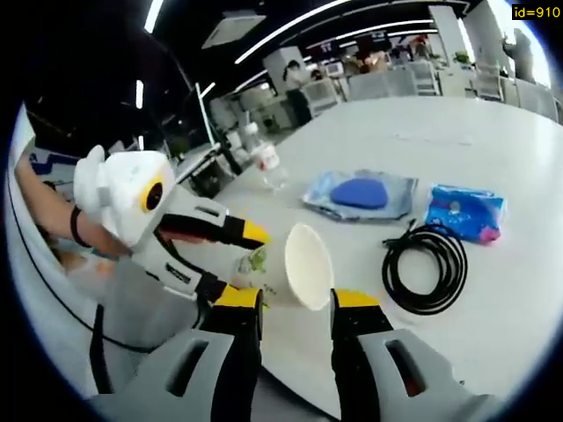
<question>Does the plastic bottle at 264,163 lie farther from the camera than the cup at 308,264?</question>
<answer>Yes.</answer>
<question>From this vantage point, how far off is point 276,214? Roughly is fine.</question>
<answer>388 millimeters.</answer>
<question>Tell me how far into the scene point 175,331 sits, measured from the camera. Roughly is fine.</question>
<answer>234 millimeters.</answer>
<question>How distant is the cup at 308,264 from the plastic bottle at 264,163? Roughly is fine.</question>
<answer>320 millimeters.</answer>
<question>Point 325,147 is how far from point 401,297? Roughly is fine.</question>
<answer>494 millimeters.</answer>
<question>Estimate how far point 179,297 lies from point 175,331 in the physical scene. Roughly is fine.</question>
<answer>82 millimeters.</answer>
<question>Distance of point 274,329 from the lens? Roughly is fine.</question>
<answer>199 millimeters.</answer>
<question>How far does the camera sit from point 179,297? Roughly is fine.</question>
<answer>302 millimeters.</answer>
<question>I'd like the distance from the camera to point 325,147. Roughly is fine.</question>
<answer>561 millimeters.</answer>
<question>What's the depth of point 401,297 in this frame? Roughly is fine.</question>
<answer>158 millimeters.</answer>
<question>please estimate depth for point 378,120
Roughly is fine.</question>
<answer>585 millimeters.</answer>
